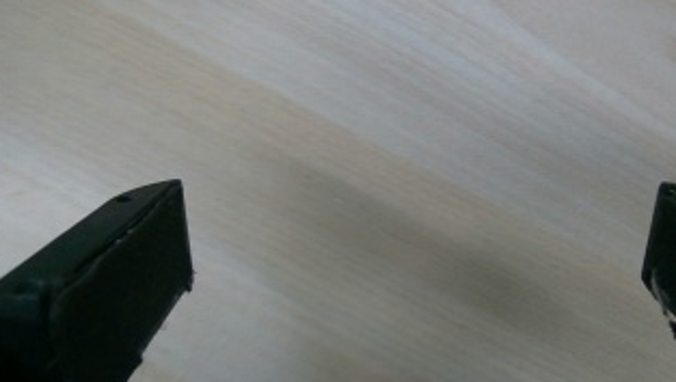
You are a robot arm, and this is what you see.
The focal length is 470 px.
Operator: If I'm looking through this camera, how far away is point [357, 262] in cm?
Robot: About 13.0 centimeters.
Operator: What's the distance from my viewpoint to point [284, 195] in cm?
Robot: About 13.1 centimeters.
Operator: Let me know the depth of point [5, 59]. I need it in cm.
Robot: About 13.7 centimeters.
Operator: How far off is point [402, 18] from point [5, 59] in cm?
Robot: About 11.3 centimeters.
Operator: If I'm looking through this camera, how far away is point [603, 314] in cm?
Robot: About 12.5 centimeters.
